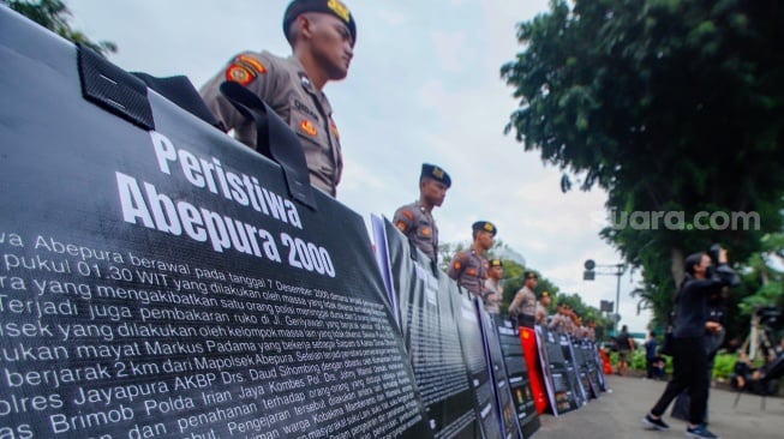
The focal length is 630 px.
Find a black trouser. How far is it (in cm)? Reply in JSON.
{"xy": [687, 378], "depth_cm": 483.6}
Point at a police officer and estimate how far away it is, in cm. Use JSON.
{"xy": [423, 210], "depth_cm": 480.5}
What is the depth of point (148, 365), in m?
1.505
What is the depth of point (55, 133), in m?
1.507
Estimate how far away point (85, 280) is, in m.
1.484
